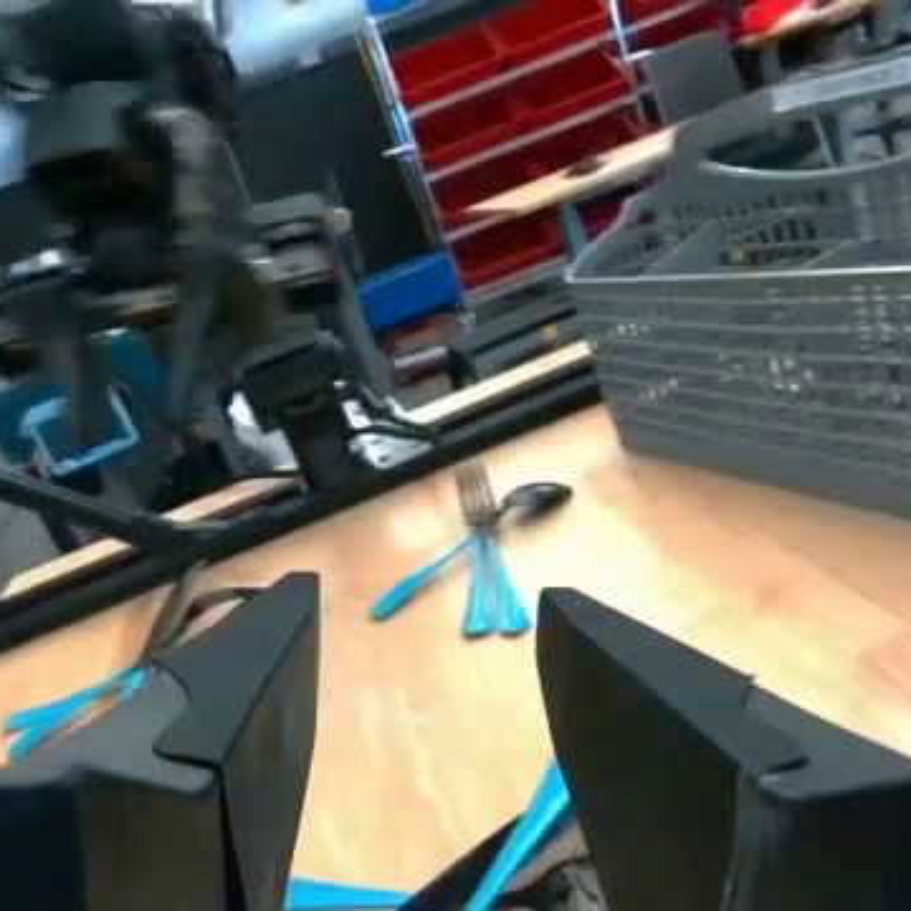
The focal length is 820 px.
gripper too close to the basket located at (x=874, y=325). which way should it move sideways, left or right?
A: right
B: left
B: left
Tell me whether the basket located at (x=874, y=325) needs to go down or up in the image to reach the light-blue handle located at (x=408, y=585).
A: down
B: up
A: down
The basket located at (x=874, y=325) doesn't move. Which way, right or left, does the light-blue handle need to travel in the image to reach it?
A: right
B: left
A: right
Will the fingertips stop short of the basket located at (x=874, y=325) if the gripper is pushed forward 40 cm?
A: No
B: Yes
A: No
